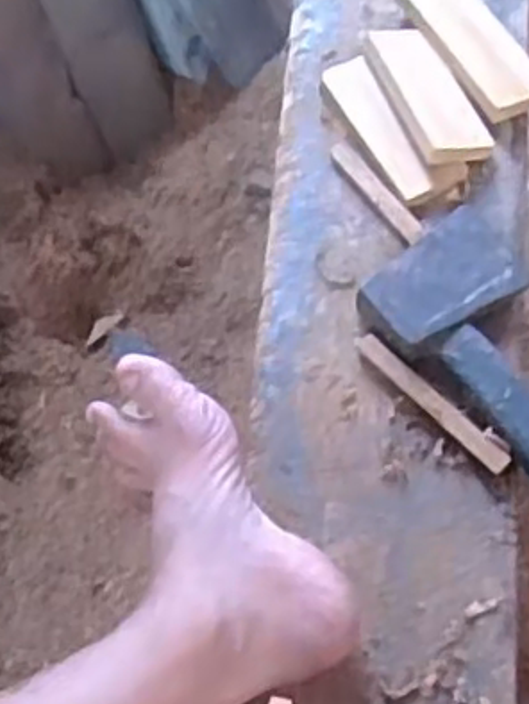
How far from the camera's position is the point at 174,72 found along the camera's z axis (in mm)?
1456

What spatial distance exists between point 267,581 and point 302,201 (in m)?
0.31

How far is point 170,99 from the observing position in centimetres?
147.3

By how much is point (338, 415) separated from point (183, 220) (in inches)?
28.32

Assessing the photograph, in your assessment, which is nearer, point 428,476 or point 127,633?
point 127,633

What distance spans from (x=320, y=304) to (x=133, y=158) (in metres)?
0.76

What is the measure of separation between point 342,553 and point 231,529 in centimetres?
9.3

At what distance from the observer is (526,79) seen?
0.81m

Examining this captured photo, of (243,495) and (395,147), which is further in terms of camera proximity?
(395,147)

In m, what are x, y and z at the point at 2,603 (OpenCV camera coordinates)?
(-0.264, 0.253, 1.064)

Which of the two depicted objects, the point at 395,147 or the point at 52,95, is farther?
the point at 52,95

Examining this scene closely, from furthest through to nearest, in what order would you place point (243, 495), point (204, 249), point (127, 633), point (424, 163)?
point (204, 249)
point (424, 163)
point (243, 495)
point (127, 633)

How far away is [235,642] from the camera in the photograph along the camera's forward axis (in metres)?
0.57

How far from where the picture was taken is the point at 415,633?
2.125ft

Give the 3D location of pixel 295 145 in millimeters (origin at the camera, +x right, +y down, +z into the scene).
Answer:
(23, -152, 826)

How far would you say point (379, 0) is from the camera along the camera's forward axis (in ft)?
2.90

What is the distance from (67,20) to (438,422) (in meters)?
0.79

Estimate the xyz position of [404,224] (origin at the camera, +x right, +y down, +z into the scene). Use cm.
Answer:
(9.9, -8.9, 77.9)

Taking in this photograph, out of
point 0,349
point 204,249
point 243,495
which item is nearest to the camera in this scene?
point 243,495

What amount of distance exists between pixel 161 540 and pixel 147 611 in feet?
0.17

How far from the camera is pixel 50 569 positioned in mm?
1110

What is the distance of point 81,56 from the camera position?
51.71 inches

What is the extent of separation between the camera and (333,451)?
0.70 m
